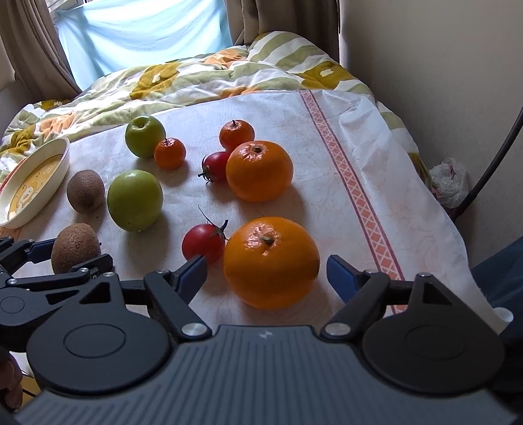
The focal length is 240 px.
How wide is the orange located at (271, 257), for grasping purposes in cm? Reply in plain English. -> 5.8 cm, roughly.
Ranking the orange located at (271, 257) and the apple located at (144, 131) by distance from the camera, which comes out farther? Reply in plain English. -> Looks like the apple.
